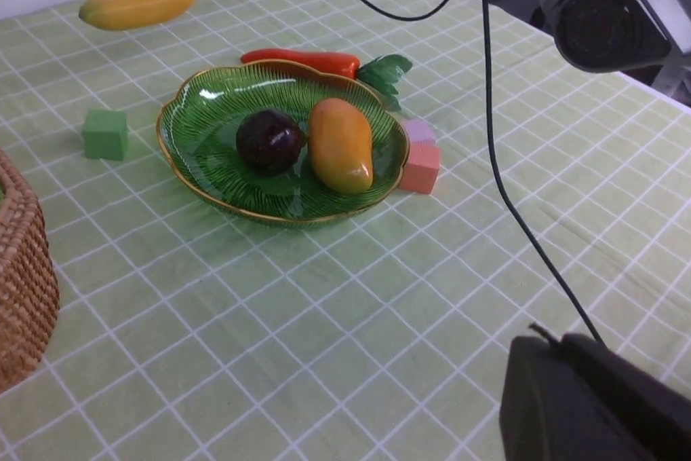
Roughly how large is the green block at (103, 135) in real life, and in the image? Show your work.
Physical size ≈ 4.5 cm
Endpoints: (102, 158), (106, 110)
Size in the image = √((106 − 102)² + (158 − 110)²) = 48 px
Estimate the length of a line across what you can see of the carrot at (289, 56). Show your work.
Physical size ≈ 12.9 cm
Endpoints: (249, 51), (358, 67)
Size in the image = √((358 − 249)² + (67 − 51)²) = 110 px
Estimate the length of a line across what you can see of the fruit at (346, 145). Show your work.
Physical size ≈ 5.9 cm
Endpoints: (308, 147), (371, 145)
Size in the image = √((371 − 308)² + (147 − 145)²) = 63 px
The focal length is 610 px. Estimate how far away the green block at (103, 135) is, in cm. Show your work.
Distance = focal length × physical size / size in the image = 610 × 4.5 / 48 = 57.2 cm
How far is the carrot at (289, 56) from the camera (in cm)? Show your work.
Distance = focal length × physical size / size in the image = 610 × 12.9 / 110 = 71.5 cm
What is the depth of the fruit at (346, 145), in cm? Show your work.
Distance = focal length × physical size / size in the image = 610 × 5.9 / 63 = 57.1 cm
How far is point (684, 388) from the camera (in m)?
0.484
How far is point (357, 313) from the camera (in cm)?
49.2
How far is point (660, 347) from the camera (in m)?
0.512
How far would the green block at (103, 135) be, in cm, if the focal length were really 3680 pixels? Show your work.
Distance = focal length × physical size / size in the image = 3680 × 4.5 / 48 = 345.0 cm
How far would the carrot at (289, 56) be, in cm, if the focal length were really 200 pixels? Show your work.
Distance = focal length × physical size / size in the image = 200 × 12.9 / 110 = 23.5 cm
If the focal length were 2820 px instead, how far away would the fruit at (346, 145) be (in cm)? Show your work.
Distance = focal length × physical size / size in the image = 2820 × 5.9 / 63 = 264.1 cm
